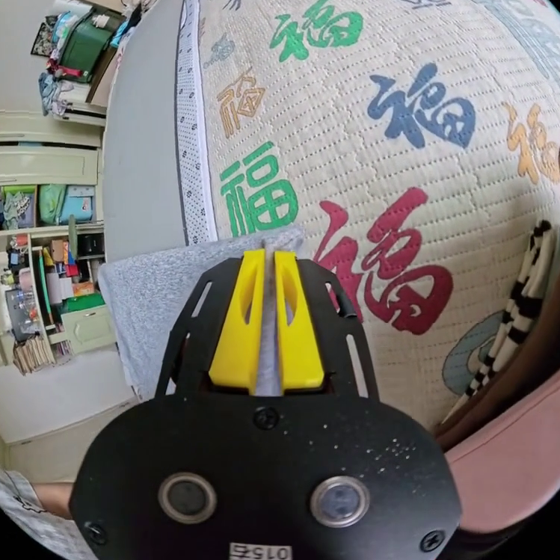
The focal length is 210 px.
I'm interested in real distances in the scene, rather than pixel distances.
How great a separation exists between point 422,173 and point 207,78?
267 millimetres

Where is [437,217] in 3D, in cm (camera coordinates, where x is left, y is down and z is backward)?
(-9.6, -3.5, -10.3)

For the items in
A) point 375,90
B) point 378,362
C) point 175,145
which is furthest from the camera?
point 175,145

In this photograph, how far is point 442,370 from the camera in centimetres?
11.8

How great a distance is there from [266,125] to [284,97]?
0.029m

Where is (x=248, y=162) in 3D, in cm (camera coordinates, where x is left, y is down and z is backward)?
(2.8, -10.5, -16.9)

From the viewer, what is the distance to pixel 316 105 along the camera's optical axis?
12.2 cm

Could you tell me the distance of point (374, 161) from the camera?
0.115 m

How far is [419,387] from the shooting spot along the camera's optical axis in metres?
0.130

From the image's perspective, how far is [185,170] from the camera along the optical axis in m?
0.215

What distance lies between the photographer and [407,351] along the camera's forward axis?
0.132m

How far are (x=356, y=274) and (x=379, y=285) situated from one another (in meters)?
0.018

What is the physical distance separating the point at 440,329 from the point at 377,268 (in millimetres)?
61

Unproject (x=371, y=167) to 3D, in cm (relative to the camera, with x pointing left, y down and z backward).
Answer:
(-6.0, -7.1, -11.7)

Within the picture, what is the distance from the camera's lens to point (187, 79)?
191mm

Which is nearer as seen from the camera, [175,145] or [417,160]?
[417,160]

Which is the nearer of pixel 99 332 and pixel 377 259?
pixel 377 259

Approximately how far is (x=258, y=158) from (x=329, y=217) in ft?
0.275

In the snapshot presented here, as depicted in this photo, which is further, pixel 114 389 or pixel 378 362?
pixel 114 389

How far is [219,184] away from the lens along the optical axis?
7.66 inches

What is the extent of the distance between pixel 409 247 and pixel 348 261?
0.043m

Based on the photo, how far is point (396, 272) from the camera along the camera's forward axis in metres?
0.125

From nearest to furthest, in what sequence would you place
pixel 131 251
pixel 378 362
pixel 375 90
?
pixel 375 90, pixel 378 362, pixel 131 251
